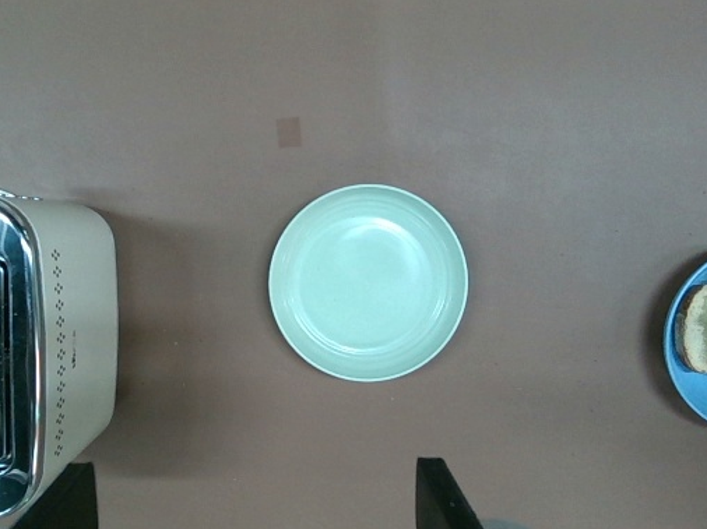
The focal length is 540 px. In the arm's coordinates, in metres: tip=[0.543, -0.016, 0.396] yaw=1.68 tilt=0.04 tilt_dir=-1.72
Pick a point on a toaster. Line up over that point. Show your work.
Toaster: pixel (11, 272)
Going straight down, the gripper lands at: (297, 299)
Offset right in the image ≈ -0.199 m
Offset up in the image ≈ 0.046 m
Image right, in the arm's axes = (cos(yaw), sin(yaw)) = (cos(1.68), sin(1.68)) = (-0.109, 0.994)
Image up, in the arm's axes = (-sin(yaw), cos(yaw)) = (-0.994, -0.109)
Move = offset right · image right + offset up · image up = -0.199 · (-0.109, 0.994) + 0.046 · (-0.994, -0.109) = (-0.024, -0.203) m
New position = tip + move = (0.543, -0.016) + (-0.024, -0.203) = (0.519, -0.219) m
Length of the move = √((-0.024)² + (-0.203)²) = 0.204 m
Lined up to begin with (within 0.02 m)? 0.204 ≥ 0.02, so no
